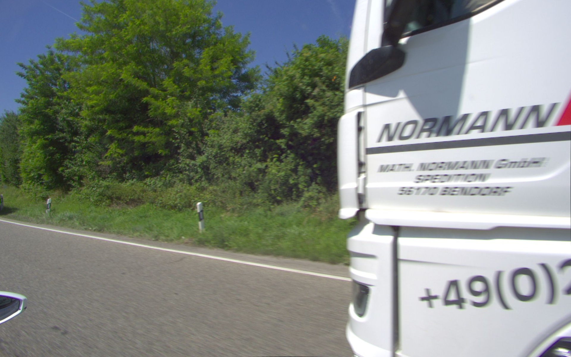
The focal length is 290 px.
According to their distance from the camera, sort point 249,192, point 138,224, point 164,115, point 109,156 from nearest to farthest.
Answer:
1. point 138,224
2. point 249,192
3. point 164,115
4. point 109,156

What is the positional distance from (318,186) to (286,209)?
1764 millimetres

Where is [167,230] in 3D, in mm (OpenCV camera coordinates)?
(-3452, 1295, 8524)

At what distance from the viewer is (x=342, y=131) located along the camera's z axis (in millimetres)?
10146

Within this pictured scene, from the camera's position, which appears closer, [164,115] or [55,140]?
[164,115]

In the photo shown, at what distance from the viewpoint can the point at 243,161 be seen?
476 inches

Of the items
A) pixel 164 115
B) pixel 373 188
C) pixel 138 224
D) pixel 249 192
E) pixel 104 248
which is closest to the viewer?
pixel 104 248

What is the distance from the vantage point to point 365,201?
329 inches

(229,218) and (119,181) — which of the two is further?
(119,181)

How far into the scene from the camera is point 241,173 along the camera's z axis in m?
11.3

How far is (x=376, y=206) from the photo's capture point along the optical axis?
8075mm

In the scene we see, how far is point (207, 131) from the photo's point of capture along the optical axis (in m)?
13.4

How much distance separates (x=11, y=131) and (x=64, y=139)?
18.1 metres

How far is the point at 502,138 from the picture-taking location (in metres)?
1.08

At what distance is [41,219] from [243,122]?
33.8ft

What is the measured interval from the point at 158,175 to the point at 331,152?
1033cm

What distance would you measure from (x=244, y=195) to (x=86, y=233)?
17.0 ft

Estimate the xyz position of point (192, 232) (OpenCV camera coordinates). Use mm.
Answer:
(-2501, 1242, 7846)

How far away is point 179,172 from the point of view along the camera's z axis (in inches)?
557

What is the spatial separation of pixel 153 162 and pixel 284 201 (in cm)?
952

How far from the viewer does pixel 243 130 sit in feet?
37.3

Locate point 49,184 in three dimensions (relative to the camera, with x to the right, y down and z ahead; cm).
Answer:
(-1765, 1, 2178)
